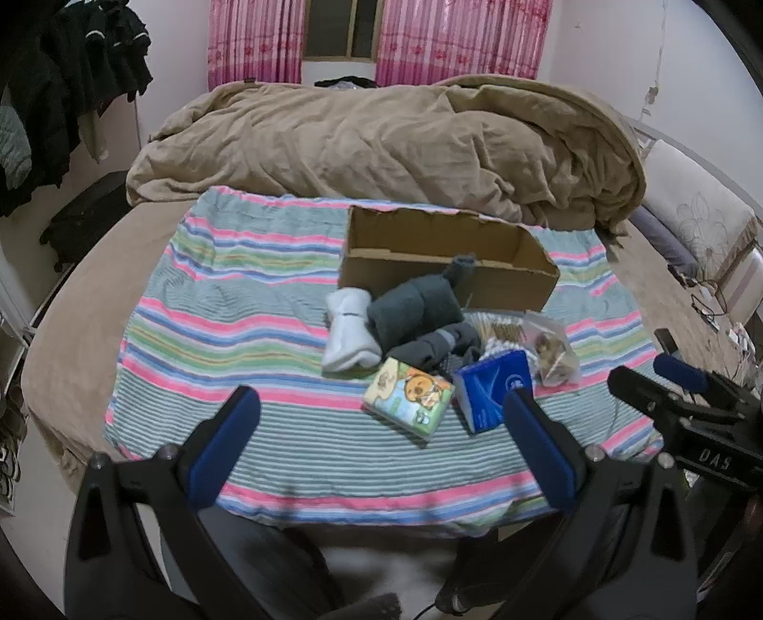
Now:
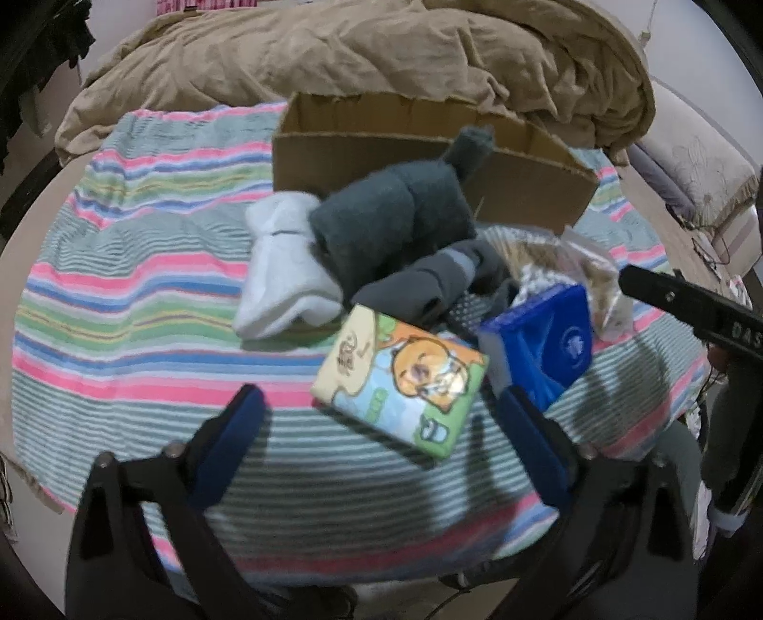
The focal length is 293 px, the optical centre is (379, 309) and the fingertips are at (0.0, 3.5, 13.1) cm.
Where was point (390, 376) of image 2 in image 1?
[403, 392]
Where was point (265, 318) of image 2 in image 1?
[340, 361]
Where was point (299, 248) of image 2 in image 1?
[359, 325]
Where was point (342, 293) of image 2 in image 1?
[381, 351]
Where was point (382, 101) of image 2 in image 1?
[412, 215]
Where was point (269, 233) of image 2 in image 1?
[341, 314]
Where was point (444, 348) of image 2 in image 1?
[431, 380]
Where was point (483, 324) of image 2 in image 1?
[456, 371]
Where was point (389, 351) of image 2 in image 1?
[404, 380]
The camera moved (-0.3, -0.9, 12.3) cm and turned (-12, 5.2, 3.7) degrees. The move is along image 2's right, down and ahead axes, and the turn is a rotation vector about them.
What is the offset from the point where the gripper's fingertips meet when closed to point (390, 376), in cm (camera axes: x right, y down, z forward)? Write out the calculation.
In image 1: (403, 392)
Lens distortion: too large to triangulate
Depth by eye ≈ 11.1 cm
Right of the camera = (x - centre x) * depth / focal length = (390 - 379) * 11.1 / 293 = 0.4 cm
Down from the camera = (y - centre y) * depth / focal length = (376 - 309) * 11.1 / 293 = 2.5 cm
From the fingertips = (right, down, depth) - fingertips = (0.4, 2.5, 11.1) - (0.0, 3.5, 13.1) = (0.4, -1.0, -2.0) cm
Between the fingers? maybe
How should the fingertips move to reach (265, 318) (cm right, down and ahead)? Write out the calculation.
In image 1: (340, 361)
Lens distortion: too large to triangulate
Depth by eye ≈ 12.2 cm
Right of the camera ≈ -5.0 cm
Down from the camera ≈ 0.4 cm
From the fingertips = (right, down, depth) - fingertips = (-5.0, 0.4, 12.2) - (0.0, 3.5, 13.1) = (-5.0, -3.1, -0.9) cm
Between the fingers? no
